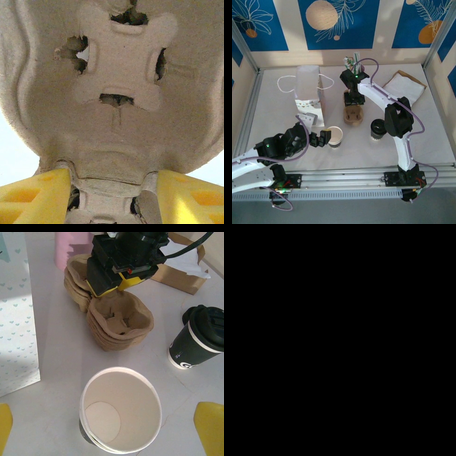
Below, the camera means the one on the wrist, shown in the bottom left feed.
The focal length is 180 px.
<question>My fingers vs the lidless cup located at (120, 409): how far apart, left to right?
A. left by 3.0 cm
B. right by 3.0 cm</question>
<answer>B</answer>
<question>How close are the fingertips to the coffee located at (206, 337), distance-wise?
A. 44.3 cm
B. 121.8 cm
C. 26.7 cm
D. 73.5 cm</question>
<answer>C</answer>
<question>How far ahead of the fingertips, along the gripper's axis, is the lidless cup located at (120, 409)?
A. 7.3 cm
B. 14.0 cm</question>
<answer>B</answer>
